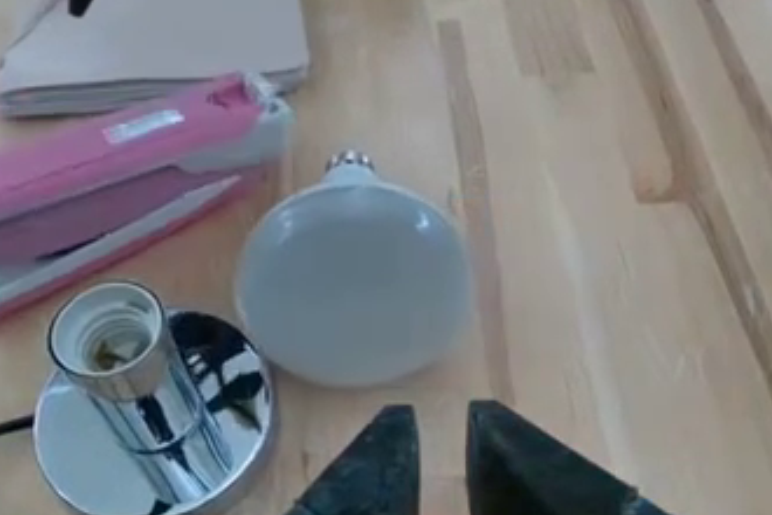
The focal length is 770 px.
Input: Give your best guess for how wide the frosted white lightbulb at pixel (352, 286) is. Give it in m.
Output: 0.092 meters
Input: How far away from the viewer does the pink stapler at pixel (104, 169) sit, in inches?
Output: 12.6 inches
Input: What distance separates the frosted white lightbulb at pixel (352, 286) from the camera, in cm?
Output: 29.9 centimeters
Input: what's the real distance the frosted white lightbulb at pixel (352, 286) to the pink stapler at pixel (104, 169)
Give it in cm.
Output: 11.8 centimeters
